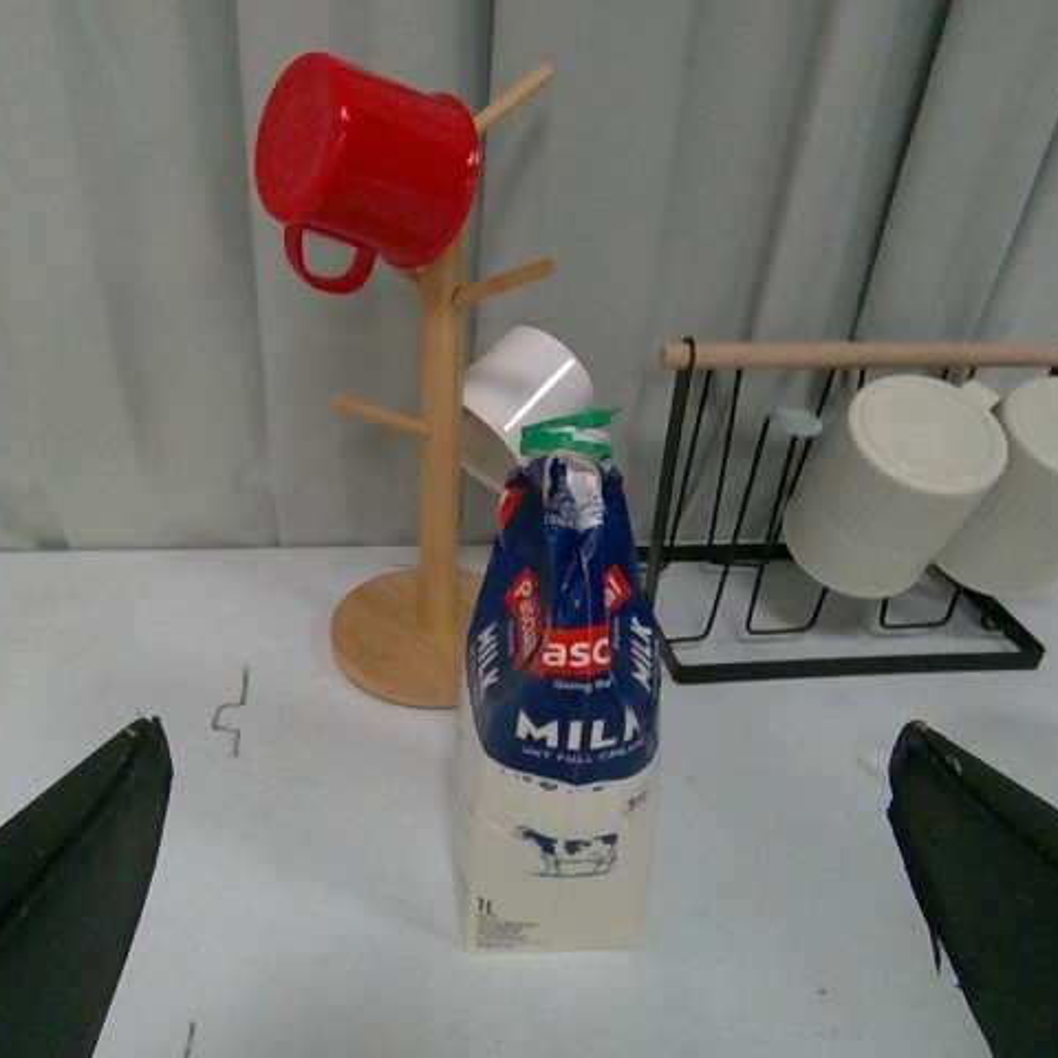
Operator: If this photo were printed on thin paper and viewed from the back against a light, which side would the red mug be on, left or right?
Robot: right
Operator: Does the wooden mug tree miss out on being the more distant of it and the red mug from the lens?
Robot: no
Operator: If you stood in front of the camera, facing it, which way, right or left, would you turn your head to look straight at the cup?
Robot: left
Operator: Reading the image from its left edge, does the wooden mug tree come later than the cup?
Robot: no
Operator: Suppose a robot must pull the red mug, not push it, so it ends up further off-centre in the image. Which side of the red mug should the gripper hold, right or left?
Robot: left
